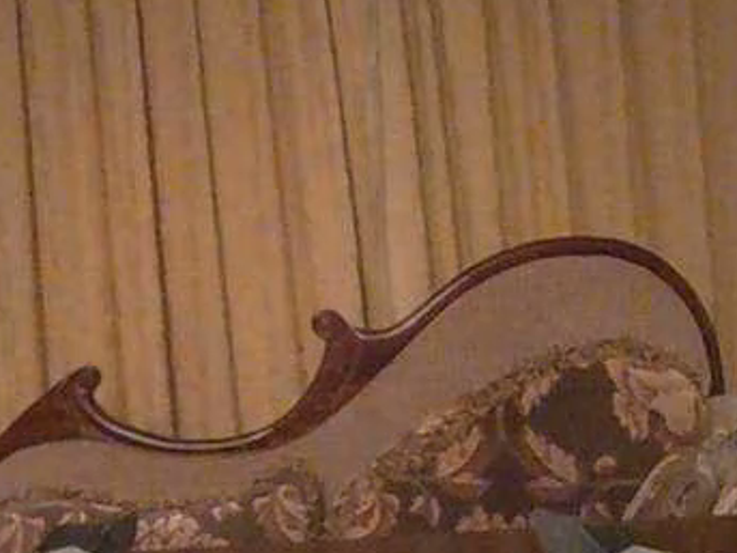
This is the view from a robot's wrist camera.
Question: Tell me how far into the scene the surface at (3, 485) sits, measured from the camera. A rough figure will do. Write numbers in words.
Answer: one hundred seventy-six centimetres

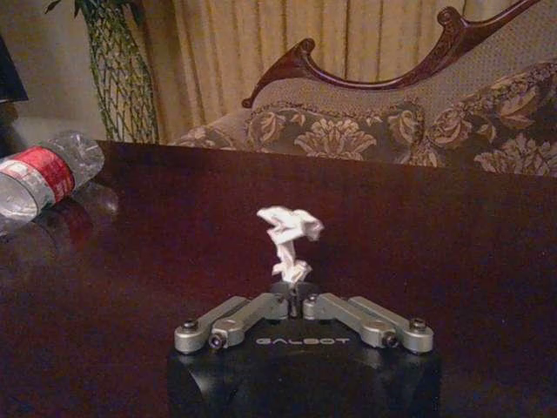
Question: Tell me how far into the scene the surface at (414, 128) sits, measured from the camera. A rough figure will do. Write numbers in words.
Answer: one hundred twenty-seven centimetres

